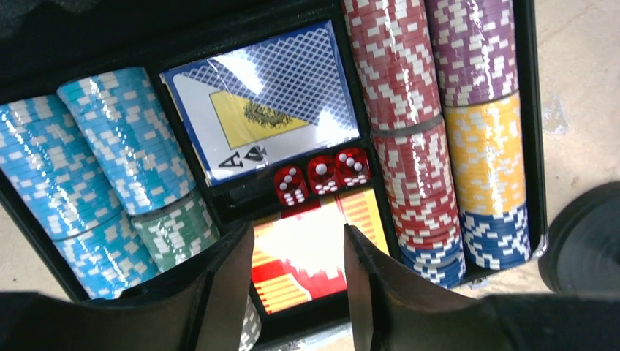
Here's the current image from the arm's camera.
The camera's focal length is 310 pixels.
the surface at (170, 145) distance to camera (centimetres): 16
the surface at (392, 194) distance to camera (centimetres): 18
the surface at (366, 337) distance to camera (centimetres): 8
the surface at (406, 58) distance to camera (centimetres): 15
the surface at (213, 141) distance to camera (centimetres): 17
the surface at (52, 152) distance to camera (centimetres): 15
